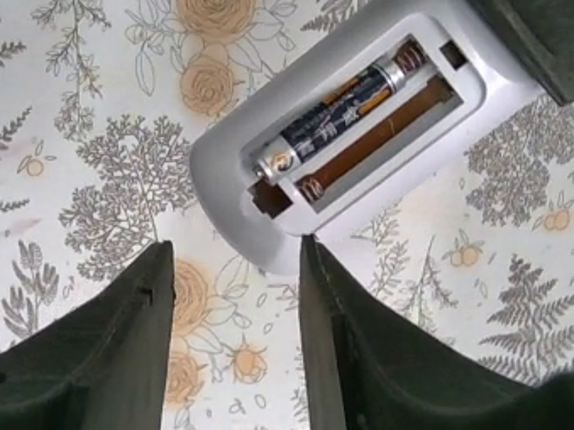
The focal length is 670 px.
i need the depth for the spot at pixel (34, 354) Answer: 8.4cm
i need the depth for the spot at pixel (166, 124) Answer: 31.5cm
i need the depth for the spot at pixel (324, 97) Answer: 16.2cm
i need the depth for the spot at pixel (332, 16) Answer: 32.8cm
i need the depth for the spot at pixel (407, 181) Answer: 16.6cm
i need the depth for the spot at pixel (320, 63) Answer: 16.1cm
